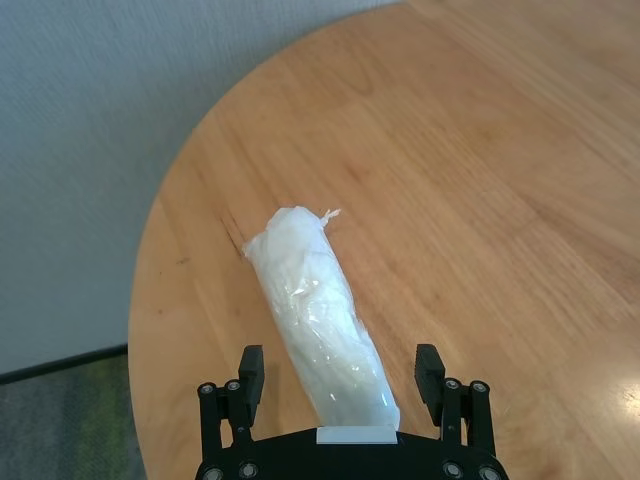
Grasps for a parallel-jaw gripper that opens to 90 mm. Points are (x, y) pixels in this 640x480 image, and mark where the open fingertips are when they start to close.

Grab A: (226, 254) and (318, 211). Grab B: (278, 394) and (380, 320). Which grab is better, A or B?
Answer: B

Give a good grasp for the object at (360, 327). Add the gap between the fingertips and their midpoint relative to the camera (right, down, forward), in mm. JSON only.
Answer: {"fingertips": [[260, 340], [366, 291]], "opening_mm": 67, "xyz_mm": [0, 41, 224]}

